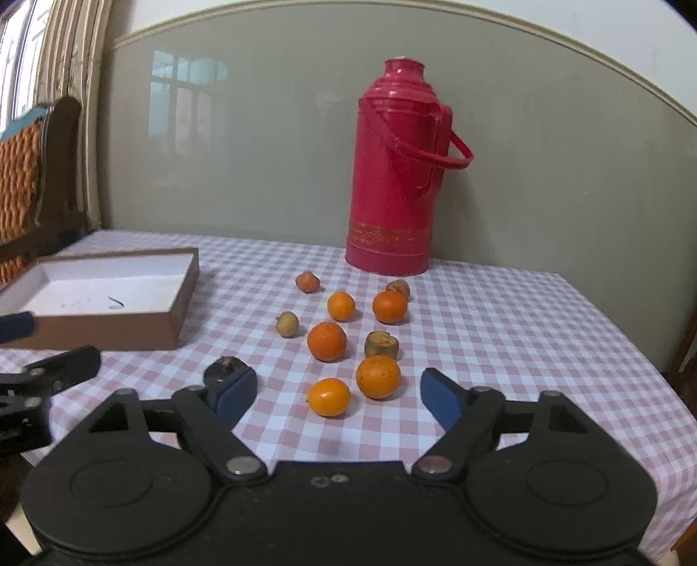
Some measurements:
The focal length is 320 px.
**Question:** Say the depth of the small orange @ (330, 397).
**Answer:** 22.5 cm.

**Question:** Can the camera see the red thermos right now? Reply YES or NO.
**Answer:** YES.

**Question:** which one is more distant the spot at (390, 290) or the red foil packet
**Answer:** Not in view.

